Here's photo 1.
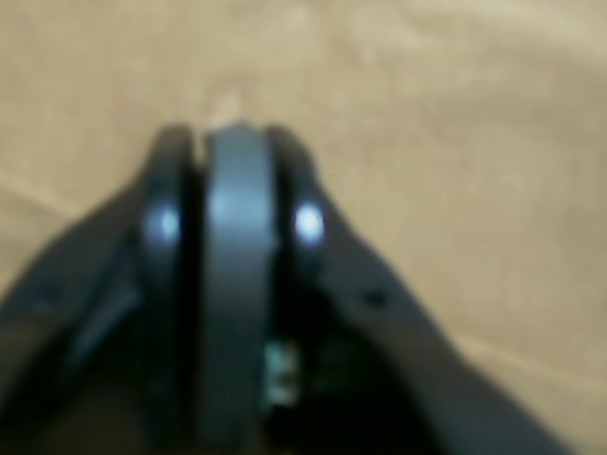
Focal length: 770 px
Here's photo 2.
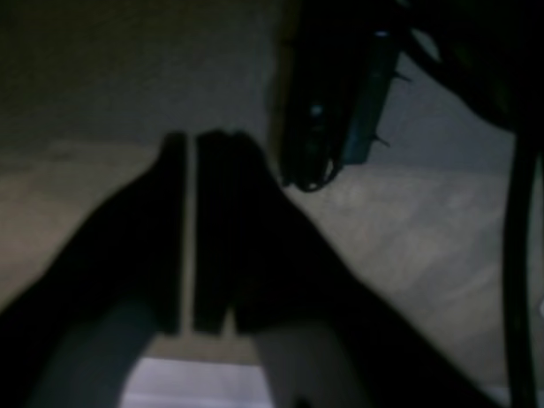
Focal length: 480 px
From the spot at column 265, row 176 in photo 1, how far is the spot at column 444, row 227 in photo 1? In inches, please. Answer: 1.9 inches.
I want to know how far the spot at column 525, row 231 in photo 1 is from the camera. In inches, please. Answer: 5.4 inches.
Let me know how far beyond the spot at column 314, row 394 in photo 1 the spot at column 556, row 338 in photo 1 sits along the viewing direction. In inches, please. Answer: 1.7 inches.
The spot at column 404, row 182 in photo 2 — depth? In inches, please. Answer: 30.8 inches.
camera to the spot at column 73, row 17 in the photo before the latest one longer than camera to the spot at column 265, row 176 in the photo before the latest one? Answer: Yes.
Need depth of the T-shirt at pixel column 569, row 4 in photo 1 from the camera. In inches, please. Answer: 5.5 inches.
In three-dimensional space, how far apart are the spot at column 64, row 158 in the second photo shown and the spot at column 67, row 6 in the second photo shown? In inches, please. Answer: 9.1 inches.
